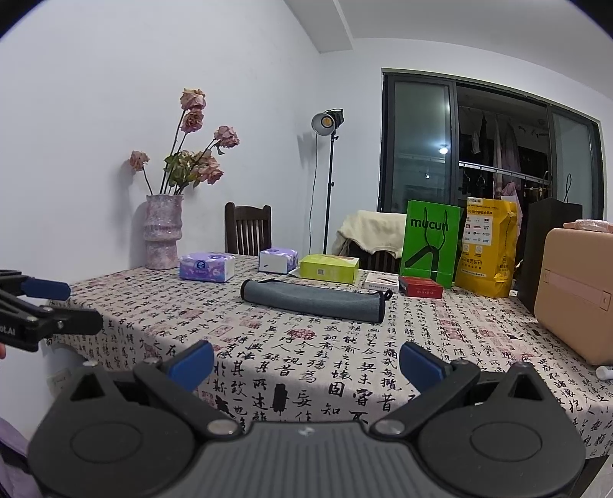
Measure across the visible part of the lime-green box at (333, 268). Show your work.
Actual span ≈ 17.1 cm
Endpoints: (300, 265), (358, 271)
Span in pixels = √((358 − 300)² + (271 − 265)²) = 58 px
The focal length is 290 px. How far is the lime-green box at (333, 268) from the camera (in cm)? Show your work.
Distance from the camera = focal length × actual span ÷ span in pixels = 290 × 17.1 ÷ 58 = 85.5 cm
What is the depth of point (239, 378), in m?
0.34
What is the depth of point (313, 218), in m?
2.19
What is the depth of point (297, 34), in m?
1.65
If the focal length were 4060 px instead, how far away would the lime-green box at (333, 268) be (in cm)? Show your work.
Distance from the camera = focal length × actual span ÷ span in pixels = 4060 × 17.1 ÷ 58 = 1197.0 cm
